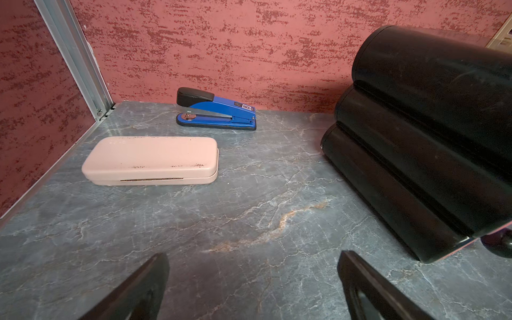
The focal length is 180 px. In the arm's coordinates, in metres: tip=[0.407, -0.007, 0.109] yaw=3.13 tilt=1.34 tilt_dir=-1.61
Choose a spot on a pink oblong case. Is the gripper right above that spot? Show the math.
Pink oblong case: pixel (150, 159)
Where the gripper would land: (242, 310)
Offset right in the image ≈ -0.131 m
Offset up in the image ≈ 0.142 m
Image right, in the arm's axes = (cos(yaw), sin(yaw)) = (cos(3.13), sin(3.13)) = (-1.000, 0.012)
Image up, in the arm's axes = (-sin(yaw), cos(yaw)) = (-0.012, -1.000)
Move = offset right × image right + offset up × image up = -0.131 × (-1.000, 0.012) + 0.142 × (-0.012, -1.000) = (0.129, -0.144) m
New position = tip + move = (0.407, -0.007) + (0.129, -0.144) = (0.536, -0.151) m
Distance to move = √(0.129² + (-0.144)²) = 0.193 m
Lined up (within 0.02 m)? 0.193 ≥ 0.02, so no
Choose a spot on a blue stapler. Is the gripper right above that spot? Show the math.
Blue stapler: pixel (216, 110)
Where the gripper would land: (242, 310)
Offset right in the image ≈ -0.065 m
Offset up in the image ≈ 0.273 m
Image right, in the arm's axes = (cos(yaw), sin(yaw)) = (cos(3.13), sin(3.13)) = (-1.000, 0.012)
Image up, in the arm's axes = (-sin(yaw), cos(yaw)) = (-0.012, -1.000)
Move = offset right × image right + offset up × image up = -0.065 × (-1.000, 0.012) + 0.273 × (-0.012, -1.000) = (0.062, -0.274) m
New position = tip + move = (0.407, -0.007) + (0.062, -0.274) = (0.469, -0.281) m
Distance to move = √(0.062² + (-0.274)²) = 0.281 m
Lined up (within 0.02 m)? 0.281 ≥ 0.02, so no
